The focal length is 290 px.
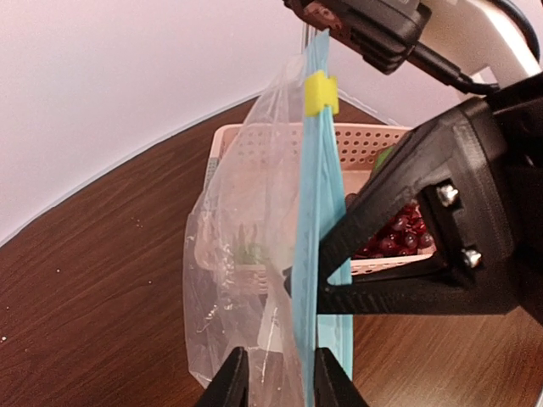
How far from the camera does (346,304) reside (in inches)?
3.67

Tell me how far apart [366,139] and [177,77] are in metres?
0.34

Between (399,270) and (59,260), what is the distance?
42.8 cm

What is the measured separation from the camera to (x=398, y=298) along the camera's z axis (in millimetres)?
87

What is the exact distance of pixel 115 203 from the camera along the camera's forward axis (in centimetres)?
38.9

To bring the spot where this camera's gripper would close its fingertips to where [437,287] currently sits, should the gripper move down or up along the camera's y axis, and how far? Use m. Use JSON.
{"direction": "up", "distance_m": 0.028}

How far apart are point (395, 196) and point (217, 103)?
1.775 ft

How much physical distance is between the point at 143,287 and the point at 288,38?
0.57 meters

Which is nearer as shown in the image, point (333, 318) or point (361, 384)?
point (333, 318)

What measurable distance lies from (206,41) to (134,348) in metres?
0.49

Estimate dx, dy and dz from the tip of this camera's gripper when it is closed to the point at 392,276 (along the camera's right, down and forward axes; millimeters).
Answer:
(41, -29, 5)

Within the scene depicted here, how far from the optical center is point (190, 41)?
424 mm

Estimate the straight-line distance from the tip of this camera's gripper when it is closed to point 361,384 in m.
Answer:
0.21

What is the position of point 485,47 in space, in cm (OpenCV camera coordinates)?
(6.3, -5.0, 6.1)

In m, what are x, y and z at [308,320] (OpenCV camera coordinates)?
(0.010, 0.036, 0.089)

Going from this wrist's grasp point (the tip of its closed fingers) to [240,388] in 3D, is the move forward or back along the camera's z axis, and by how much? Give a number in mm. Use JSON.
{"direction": "back", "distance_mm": 24}

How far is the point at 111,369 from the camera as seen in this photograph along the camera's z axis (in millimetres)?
245

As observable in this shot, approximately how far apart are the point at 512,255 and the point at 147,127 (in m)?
0.54

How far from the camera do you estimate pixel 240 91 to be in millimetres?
567

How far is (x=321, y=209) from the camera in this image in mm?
91

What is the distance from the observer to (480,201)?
0.207 ft

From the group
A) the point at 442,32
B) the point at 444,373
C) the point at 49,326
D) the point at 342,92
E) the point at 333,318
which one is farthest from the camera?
the point at 342,92

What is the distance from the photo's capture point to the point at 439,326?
0.28m

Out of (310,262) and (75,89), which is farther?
(75,89)

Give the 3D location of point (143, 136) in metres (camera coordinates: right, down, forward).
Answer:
(-0.248, -0.138, 0.473)

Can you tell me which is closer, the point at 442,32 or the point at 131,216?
the point at 442,32

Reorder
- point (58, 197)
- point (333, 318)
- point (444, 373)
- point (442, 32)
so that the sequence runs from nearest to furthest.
1. point (442, 32)
2. point (333, 318)
3. point (444, 373)
4. point (58, 197)
